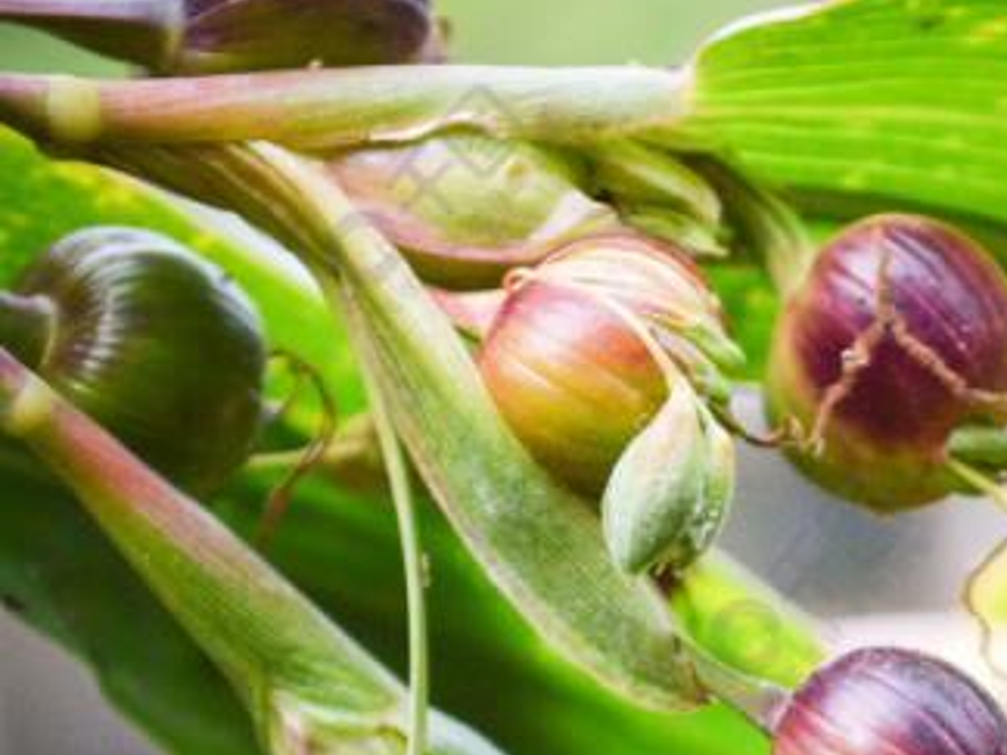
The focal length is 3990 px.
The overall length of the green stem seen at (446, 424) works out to 2.4 cm.
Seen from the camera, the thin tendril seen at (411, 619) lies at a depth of 13.4 cm.
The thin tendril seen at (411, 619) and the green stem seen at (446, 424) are 0.7 cm apart.
